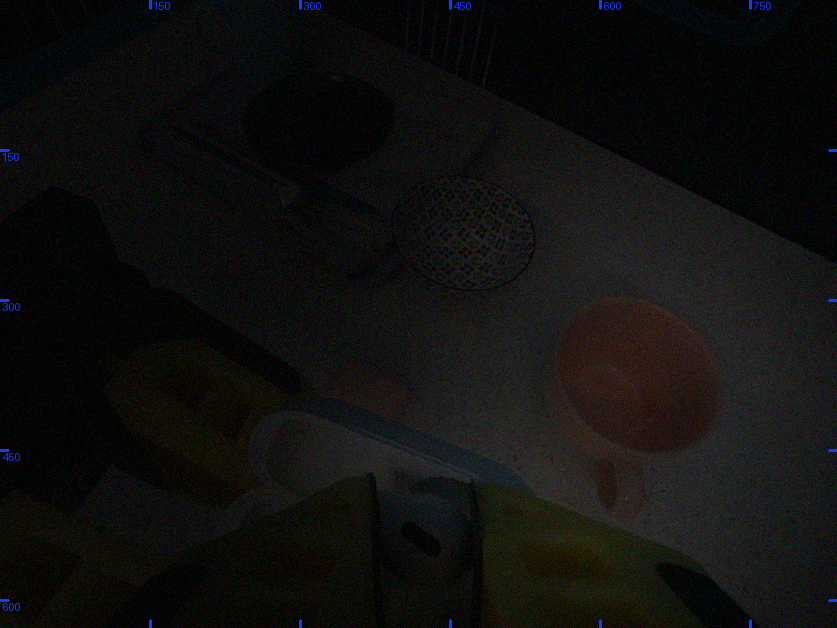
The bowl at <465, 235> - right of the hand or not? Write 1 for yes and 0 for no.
1

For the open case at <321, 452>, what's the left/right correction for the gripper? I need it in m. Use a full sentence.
The left-right offset of the open case at <321, 452> with respect to the end effector is 0.020 meters left.

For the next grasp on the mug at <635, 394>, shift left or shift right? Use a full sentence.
Relative to the gripper, the mug at <635, 394> is on the right.

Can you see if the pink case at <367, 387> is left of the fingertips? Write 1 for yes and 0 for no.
1

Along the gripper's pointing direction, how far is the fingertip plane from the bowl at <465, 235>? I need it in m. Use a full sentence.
Counting only the direction the gripper points, the bowl at <465, 235> is ahead of the jaw tips by 0.385 meters.

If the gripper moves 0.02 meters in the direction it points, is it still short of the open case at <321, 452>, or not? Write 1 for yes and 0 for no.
0

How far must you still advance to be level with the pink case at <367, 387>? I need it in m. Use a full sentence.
The along-axis distance from the fingertips to the pink case at <367, 387> works out to 0.253 meters.

